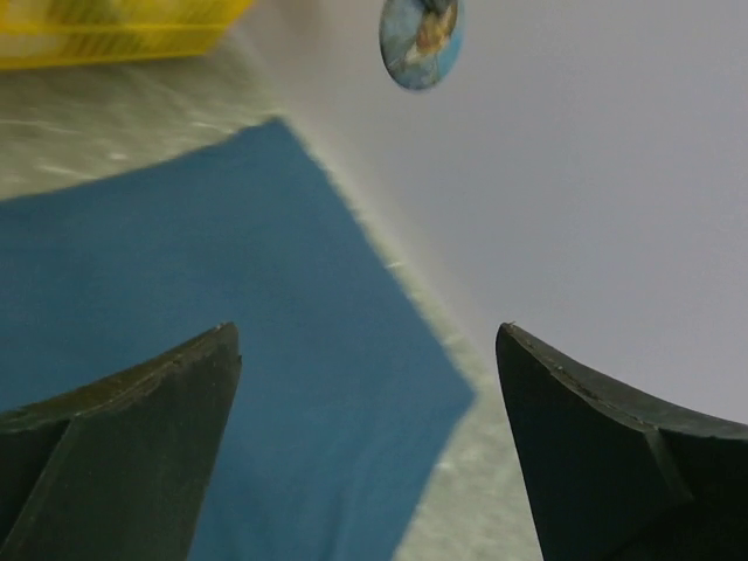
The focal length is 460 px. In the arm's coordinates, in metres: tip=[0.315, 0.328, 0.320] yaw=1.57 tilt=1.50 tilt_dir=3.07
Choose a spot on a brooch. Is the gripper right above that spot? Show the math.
Brooch: at (420, 41)
Spot straight below the gripper: (96, 471)
Offset right in the picture ~ -0.016 m (measured in the arm's xy plane; from this camera angle, the point appears right of the landing spot)
Offset up in the picture ~ 0.098 m
Picture right, in the arm's axes = (cos(yaw), sin(yaw)) = (cos(1.57), sin(1.57)) = (0.001, 1.000)
Picture up, in the arm's axes = (-sin(yaw), cos(yaw)) = (-1.000, 0.001)
Move = offset right * picture right + offset up * picture up = -0.016 * (0.001, 1.000) + 0.098 * (-1.000, 0.001) = (-0.098, -0.016) m
Goal = tip + move = (0.315, 0.328) + (-0.098, -0.016) = (0.217, 0.312) m
Distance to move = sqrt((-0.098)**2 + (-0.016)**2) = 0.099 m
Lined up (within 0.02 m)? 0.099 >= 0.02, so no
